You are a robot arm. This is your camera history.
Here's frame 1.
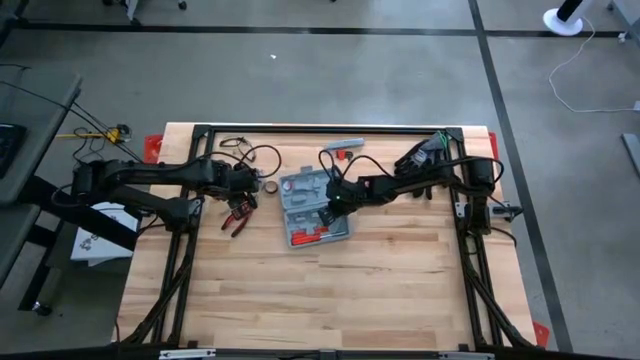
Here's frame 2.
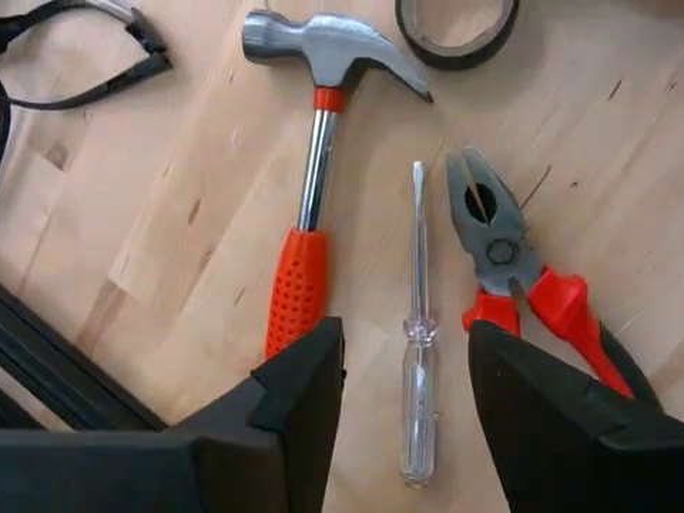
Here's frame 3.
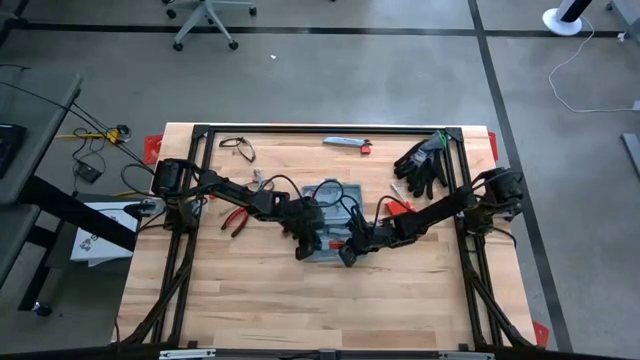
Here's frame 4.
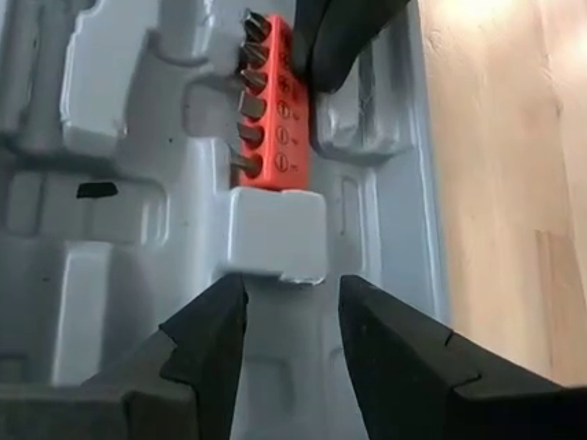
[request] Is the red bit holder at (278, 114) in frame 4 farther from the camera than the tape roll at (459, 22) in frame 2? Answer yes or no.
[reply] no
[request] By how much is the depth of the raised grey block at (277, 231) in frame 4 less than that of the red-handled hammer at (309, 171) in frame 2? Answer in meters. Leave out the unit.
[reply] 0.070
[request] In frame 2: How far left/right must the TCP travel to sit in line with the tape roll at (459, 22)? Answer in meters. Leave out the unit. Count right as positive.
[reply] 0.026
